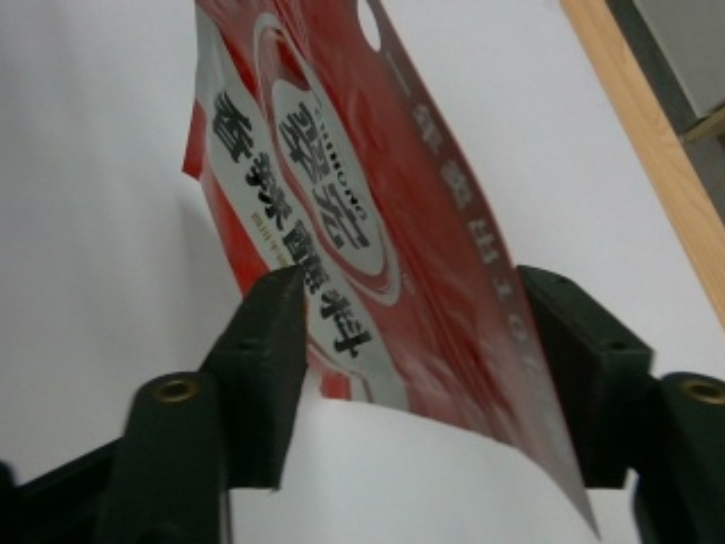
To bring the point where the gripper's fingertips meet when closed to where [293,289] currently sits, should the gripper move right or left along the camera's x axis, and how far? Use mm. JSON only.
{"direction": "left", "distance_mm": 24}

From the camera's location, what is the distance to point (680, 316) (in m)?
0.367

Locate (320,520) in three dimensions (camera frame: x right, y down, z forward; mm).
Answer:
(-22, 130, 257)

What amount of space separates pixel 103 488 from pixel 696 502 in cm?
7.3

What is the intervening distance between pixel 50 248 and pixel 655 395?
0.290 m

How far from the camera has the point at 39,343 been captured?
249 mm

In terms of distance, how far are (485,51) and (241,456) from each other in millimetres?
412

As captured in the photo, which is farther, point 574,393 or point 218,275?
point 218,275

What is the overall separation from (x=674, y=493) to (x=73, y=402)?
0.859 feet

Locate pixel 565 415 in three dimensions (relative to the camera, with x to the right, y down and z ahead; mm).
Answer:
(34, 24, 81)

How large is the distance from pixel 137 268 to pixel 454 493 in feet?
0.722

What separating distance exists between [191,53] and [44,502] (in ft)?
1.086

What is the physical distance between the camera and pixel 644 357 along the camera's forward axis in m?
0.070

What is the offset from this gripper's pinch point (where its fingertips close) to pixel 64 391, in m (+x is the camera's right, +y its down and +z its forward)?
(-0.159, 0.051, 0.133)

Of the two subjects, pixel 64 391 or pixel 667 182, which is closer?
pixel 64 391

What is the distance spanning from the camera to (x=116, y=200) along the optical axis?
28.4cm

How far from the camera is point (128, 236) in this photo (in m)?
0.279

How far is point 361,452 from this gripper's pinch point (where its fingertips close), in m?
0.187

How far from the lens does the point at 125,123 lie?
0.990ft

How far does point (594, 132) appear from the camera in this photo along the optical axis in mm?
408

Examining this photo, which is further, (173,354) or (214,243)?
(214,243)

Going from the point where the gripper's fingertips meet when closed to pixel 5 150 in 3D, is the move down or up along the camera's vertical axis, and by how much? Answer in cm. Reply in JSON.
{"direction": "up", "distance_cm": 7.7}

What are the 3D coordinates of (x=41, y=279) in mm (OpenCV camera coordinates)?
(-169, 4, 259)

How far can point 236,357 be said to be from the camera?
0.239 feet

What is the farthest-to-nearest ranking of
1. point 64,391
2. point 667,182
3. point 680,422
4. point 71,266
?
point 667,182, point 71,266, point 64,391, point 680,422

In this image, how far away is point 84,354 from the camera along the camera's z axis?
25.3 centimetres

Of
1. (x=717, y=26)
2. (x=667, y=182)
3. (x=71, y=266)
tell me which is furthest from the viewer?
(x=717, y=26)
